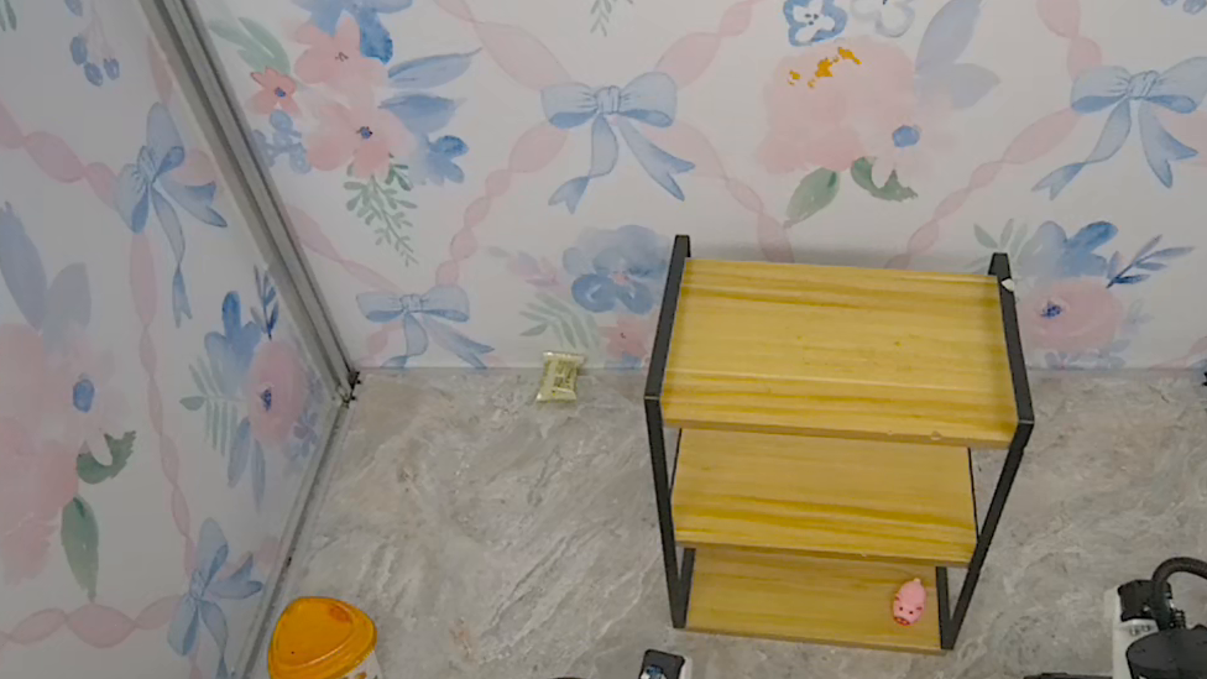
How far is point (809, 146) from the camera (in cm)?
101.2
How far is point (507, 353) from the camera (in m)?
1.231
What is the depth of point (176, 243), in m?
0.913
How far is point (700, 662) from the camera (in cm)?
96.8
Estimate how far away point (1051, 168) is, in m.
1.032
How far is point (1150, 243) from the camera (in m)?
1.105
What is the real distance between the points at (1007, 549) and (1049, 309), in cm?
33.8
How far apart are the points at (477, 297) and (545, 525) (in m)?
0.314
